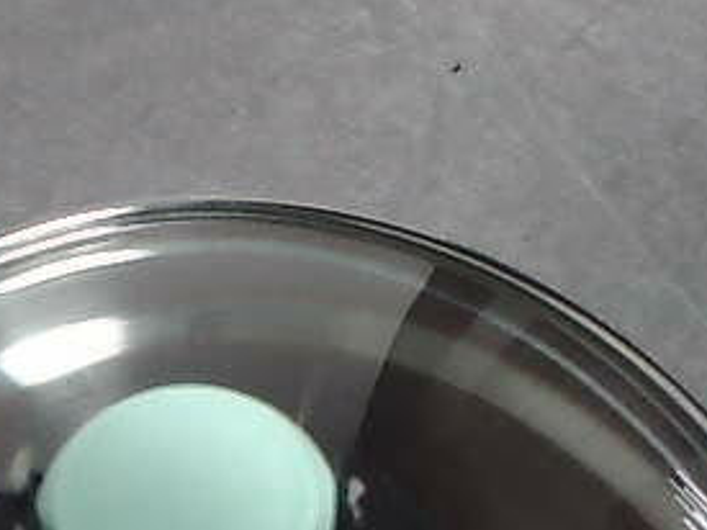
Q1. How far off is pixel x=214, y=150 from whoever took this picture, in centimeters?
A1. 41.9

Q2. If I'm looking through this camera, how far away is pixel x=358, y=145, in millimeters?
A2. 421

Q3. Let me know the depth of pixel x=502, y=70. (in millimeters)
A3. 449

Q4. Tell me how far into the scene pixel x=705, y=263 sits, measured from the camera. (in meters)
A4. 0.387

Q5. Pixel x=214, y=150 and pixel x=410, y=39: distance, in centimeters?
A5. 9.7

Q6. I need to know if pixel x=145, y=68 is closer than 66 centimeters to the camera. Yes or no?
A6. yes

